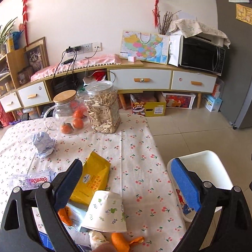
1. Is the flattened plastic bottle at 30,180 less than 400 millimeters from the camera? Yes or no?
Yes
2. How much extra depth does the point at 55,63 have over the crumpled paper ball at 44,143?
634 millimeters
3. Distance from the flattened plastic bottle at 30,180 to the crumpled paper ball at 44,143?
132 millimeters
